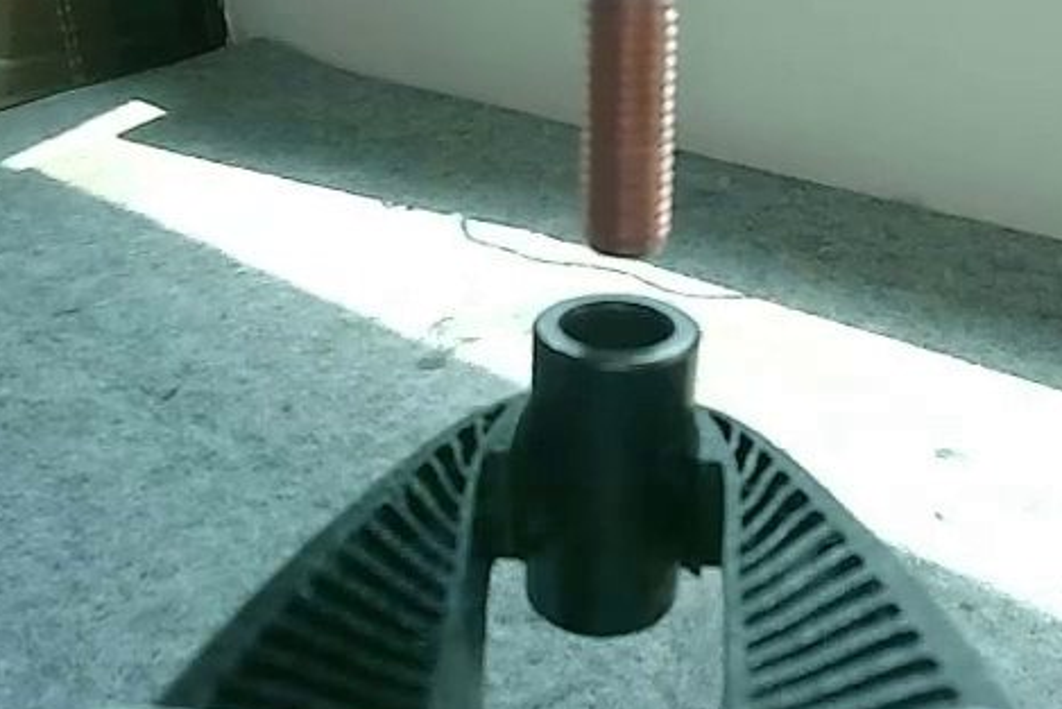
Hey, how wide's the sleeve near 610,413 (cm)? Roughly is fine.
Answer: 2 cm.
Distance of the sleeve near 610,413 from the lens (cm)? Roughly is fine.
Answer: 11 cm.
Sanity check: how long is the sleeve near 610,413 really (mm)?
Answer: 40 mm.
